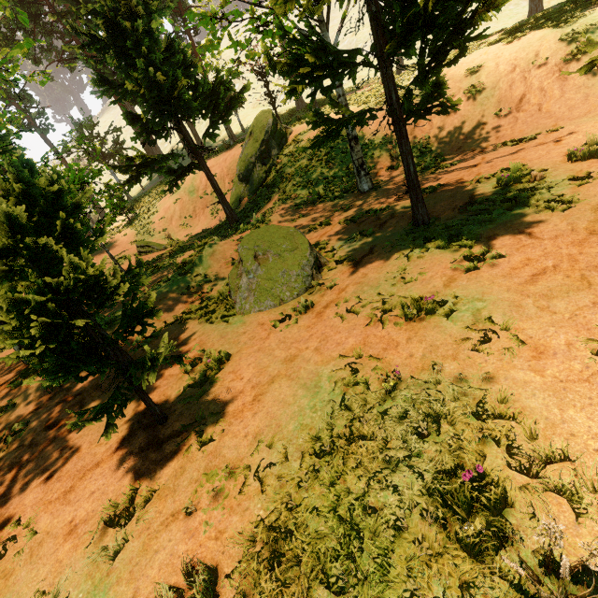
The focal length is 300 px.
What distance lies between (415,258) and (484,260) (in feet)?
4.53

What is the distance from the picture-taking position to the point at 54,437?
5980 mm

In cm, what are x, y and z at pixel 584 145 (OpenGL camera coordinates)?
(696, 375, -729)

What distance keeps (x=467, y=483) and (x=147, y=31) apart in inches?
708

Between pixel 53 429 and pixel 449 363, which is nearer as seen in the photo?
pixel 449 363

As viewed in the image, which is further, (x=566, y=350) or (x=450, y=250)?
(x=450, y=250)

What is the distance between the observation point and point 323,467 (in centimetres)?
322

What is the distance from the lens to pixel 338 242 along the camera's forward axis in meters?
9.16

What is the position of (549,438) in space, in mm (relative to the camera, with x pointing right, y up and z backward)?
(2229, -1241, -2656)

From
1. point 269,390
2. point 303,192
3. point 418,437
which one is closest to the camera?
point 418,437

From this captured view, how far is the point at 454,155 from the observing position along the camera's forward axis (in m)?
12.8

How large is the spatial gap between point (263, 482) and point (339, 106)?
28.4 feet

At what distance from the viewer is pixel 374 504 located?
2742 millimetres

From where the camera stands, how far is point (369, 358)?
435 cm

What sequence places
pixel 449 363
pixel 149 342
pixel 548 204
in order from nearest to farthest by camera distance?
pixel 449 363
pixel 548 204
pixel 149 342

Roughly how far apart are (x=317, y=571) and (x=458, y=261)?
525 cm

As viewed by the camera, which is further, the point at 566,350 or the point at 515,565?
the point at 566,350

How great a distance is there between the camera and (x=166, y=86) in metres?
12.7

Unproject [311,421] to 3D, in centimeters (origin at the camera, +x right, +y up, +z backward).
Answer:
(16, -156, -380)

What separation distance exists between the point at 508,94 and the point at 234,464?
17.3m

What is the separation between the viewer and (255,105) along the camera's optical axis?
155 feet

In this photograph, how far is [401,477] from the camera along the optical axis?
2848mm

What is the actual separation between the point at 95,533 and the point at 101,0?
17448 mm
